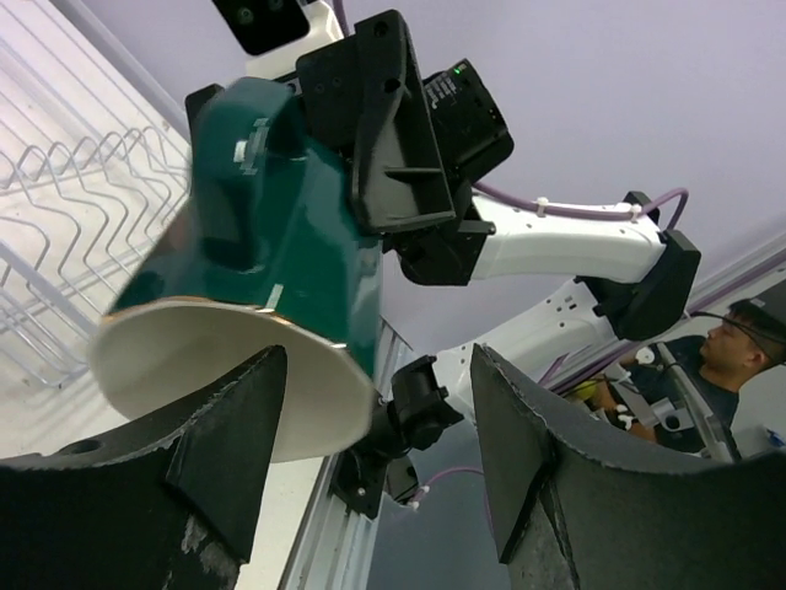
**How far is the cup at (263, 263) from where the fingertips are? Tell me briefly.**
Close to 4.8 cm.

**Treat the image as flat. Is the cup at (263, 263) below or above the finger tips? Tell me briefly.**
In the image, the cup at (263, 263) is above the finger tips.

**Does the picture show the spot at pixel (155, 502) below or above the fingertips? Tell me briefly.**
The spot at pixel (155, 502) appears below the fingertips in the picture.

